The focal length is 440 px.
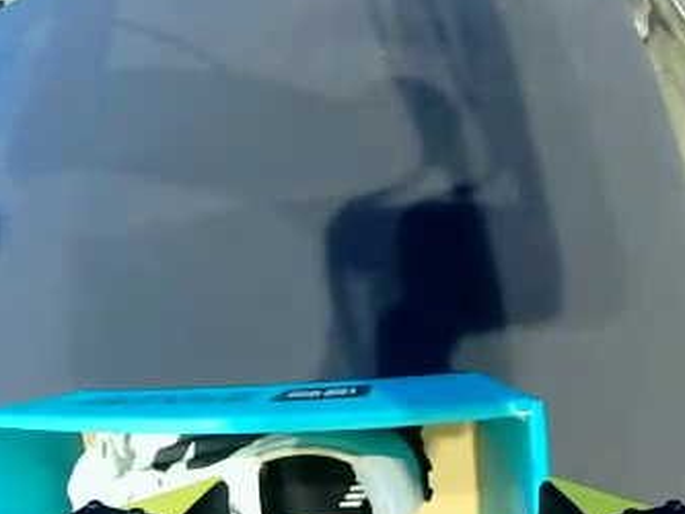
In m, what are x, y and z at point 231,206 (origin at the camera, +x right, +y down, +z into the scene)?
(-0.094, -0.044, 0.359)

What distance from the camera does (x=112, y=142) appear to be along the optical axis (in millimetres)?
391

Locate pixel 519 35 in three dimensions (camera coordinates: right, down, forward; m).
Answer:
(0.164, -0.224, 0.363)

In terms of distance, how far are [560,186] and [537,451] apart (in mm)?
241

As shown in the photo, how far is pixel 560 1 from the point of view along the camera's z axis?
36.8cm

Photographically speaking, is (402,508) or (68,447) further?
(68,447)

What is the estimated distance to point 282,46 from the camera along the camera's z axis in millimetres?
386

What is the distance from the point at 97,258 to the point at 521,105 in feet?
1.344

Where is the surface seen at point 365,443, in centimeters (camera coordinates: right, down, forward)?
(1.1, 10.2, 22.3)

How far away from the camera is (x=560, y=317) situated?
0.311m

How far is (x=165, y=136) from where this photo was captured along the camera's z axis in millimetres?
382

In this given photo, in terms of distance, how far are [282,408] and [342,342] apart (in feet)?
0.392

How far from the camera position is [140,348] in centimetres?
34.7

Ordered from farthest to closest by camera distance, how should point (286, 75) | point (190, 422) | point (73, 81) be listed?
point (73, 81)
point (286, 75)
point (190, 422)

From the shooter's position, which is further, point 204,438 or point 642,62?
point 642,62

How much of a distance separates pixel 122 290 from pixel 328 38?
11.78 inches

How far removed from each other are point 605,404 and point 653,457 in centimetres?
7.7

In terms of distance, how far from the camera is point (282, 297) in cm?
33.9

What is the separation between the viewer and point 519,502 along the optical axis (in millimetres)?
188

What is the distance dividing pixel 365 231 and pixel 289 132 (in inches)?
4.41

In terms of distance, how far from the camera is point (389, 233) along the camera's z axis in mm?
339

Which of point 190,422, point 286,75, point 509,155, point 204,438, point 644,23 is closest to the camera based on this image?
point 190,422

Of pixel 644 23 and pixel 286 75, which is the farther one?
pixel 644 23
